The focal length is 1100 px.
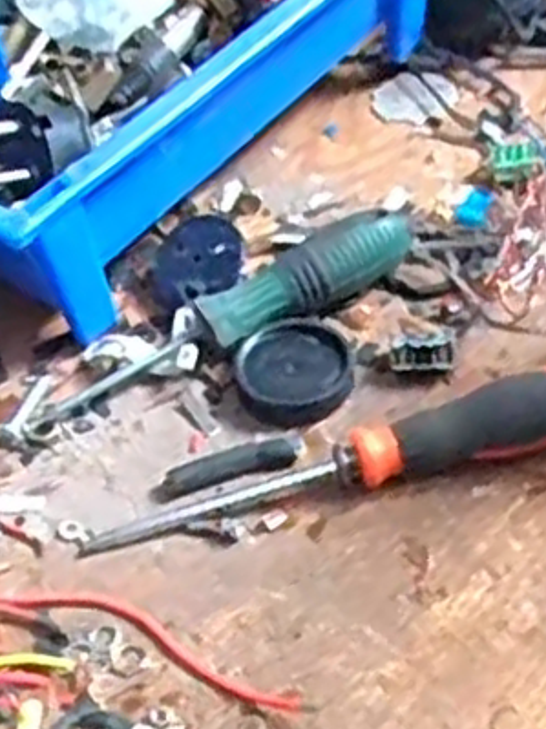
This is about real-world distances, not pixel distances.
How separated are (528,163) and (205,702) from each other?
0.33m

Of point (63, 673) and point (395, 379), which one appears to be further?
point (395, 379)

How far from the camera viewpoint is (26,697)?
1.336 feet

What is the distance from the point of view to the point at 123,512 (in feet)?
1.54

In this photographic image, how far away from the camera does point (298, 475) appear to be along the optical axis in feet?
1.54

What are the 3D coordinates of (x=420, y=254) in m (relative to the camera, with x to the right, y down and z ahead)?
(0.072, -0.053, 0.546)

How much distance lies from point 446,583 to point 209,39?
32.6 cm

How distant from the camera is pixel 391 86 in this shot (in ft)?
2.14

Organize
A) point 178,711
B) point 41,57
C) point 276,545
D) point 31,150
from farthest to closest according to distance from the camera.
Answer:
point 41,57
point 31,150
point 276,545
point 178,711

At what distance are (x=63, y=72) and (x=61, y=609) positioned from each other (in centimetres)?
28.9

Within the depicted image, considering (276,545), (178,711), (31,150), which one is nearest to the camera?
(178,711)

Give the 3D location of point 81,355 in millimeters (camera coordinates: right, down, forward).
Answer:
(-92, -4, 532)

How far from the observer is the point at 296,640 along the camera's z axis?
418mm

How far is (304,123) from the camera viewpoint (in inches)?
25.20

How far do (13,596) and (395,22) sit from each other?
1.258ft

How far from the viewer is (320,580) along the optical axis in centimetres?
43.6

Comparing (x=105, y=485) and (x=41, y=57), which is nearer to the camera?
(x=105, y=485)

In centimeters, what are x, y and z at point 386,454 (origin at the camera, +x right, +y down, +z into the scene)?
(4.6, 3.7, 44.7)

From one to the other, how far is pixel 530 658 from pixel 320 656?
0.257 ft

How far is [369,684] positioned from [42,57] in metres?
0.37

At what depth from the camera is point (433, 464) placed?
1.513 ft

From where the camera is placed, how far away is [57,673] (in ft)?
1.36

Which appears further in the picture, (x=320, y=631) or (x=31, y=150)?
(x=31, y=150)
